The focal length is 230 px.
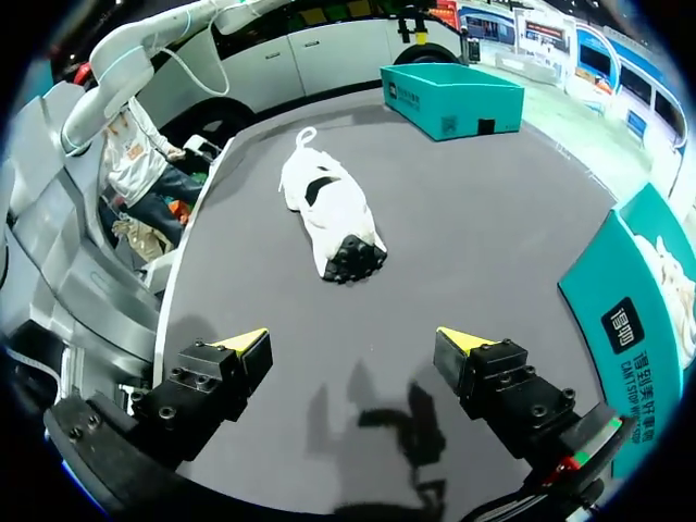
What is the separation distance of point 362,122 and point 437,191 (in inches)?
15.25

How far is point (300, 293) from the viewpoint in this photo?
29.7cm

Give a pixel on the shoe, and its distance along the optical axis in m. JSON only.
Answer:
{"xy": [327, 210], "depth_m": 0.243}

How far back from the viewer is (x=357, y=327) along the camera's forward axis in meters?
0.25

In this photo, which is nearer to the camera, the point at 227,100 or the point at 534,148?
the point at 534,148

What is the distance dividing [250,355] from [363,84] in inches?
111.86

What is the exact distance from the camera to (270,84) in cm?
192.3

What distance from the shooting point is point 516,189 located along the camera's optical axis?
335 millimetres

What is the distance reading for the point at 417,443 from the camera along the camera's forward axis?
0.16 meters

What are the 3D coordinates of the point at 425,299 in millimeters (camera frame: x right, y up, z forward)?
(85, -58, 258)

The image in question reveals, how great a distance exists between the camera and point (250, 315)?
0.29m

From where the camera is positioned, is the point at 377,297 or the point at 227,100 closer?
the point at 377,297

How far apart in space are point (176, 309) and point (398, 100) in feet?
2.48

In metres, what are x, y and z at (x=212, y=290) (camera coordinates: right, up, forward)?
(-0.234, -0.068, 0.330)

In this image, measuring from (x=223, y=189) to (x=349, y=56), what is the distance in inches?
93.52

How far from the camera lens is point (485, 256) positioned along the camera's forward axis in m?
0.27

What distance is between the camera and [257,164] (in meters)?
0.58
